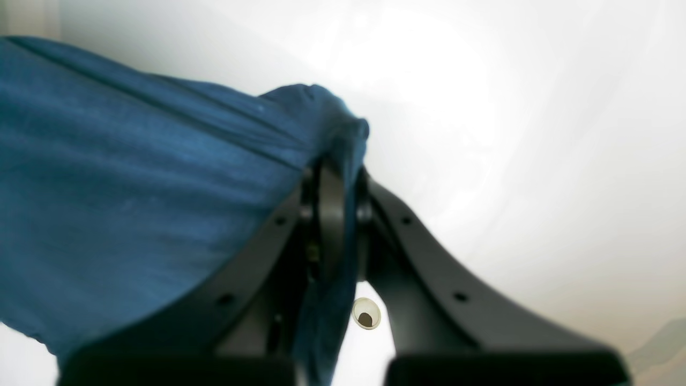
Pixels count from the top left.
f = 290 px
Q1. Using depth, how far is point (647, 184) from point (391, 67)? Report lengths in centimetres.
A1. approx 47.1 centimetres

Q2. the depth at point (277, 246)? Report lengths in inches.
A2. 2.9 inches, roughly.

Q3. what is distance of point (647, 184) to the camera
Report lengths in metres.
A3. It's about 0.483 metres away.

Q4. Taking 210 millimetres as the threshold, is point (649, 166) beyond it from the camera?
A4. Yes.

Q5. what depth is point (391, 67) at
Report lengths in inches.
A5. Estimated at 17.3 inches.

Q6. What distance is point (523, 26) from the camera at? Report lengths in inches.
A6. Depth: 15.0 inches.

